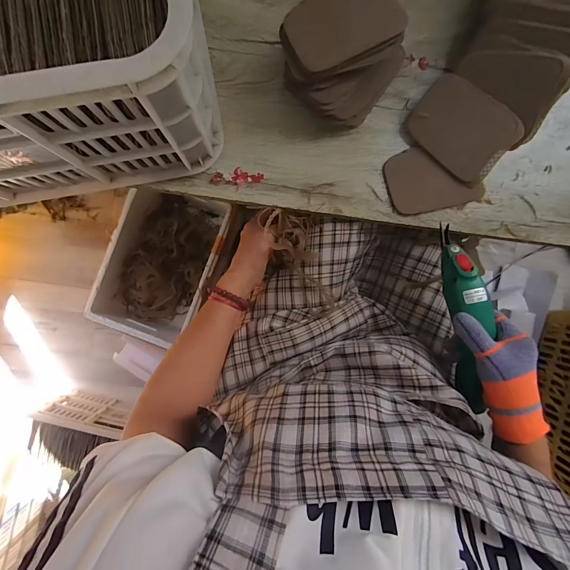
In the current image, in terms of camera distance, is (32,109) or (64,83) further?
(32,109)

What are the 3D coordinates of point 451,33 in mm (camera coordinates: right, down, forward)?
(225, -339, 411)

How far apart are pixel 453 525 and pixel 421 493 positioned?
0.03 metres

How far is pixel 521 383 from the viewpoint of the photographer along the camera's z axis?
328 mm

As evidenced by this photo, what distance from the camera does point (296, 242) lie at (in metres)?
0.43

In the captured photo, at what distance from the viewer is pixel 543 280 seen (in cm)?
94.2

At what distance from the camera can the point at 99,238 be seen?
37.49 inches

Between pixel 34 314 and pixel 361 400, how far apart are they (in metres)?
1.09

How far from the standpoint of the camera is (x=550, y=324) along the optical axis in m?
0.89

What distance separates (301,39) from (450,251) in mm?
297

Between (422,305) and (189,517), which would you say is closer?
(189,517)

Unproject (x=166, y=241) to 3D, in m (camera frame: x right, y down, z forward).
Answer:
(-0.314, -0.116, 0.809)

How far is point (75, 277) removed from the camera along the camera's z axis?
3.086ft

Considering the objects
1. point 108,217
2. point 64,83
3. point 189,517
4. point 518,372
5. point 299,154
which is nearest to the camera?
point 189,517

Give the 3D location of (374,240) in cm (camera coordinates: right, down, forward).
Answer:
(13.7, -6.9, 46.6)

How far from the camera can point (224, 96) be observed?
1.321 ft

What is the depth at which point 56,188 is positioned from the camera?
380 millimetres

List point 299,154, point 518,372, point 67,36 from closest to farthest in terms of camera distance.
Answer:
point 67,36 < point 518,372 < point 299,154

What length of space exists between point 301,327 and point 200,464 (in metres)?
0.23

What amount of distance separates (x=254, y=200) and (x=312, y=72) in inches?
6.19

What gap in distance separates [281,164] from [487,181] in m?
0.28

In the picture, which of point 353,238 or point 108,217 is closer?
point 353,238

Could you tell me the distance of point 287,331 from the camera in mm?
409
